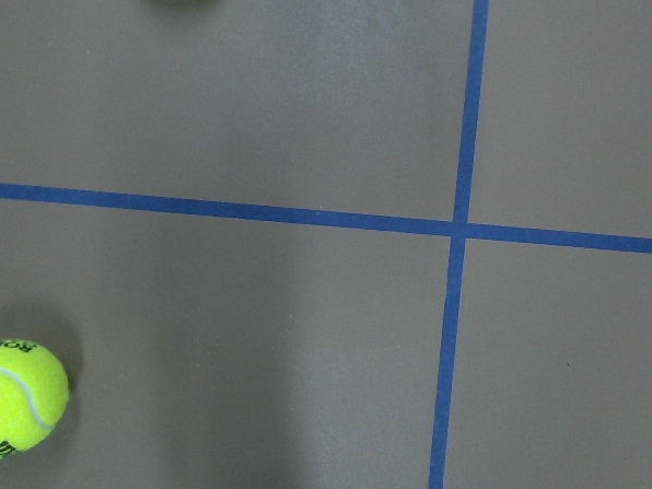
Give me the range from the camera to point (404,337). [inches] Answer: about 13.4 inches
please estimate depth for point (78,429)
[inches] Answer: about 13.5 inches
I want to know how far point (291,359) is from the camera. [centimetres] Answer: about 34.2 centimetres
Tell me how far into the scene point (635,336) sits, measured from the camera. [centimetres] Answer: about 34.0 centimetres
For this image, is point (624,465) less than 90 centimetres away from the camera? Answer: yes
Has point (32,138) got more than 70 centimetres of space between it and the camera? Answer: no
